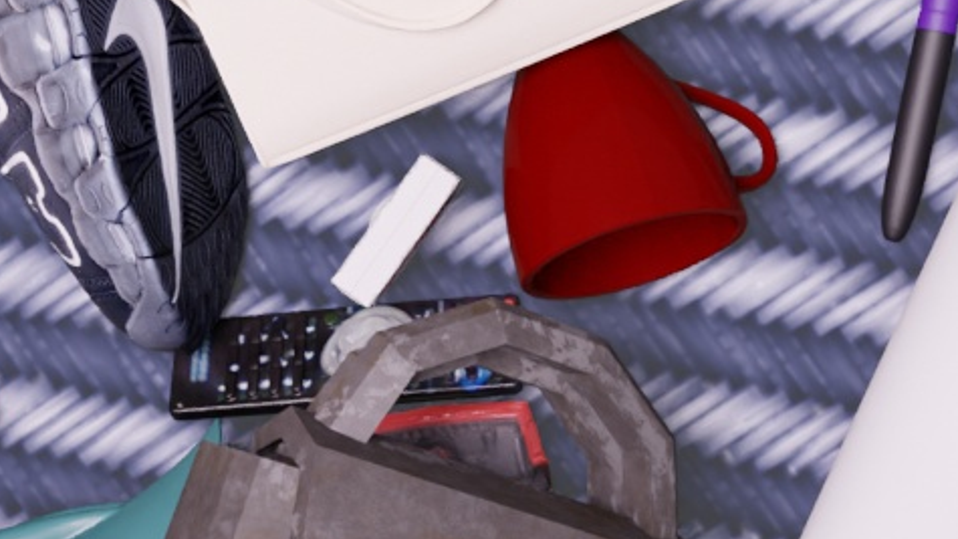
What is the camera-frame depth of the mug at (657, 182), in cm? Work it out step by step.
Edges: (503, 165), (777, 165)
Physical span parallel to the image plane ≈ 10.3 cm
Span in the image = 777 − 503 = 274 px
Focal length ≈ 1850 px
Distance = focal length × physical span / span in the image = 1850 × 10.3 / 274 = 69.5 cm
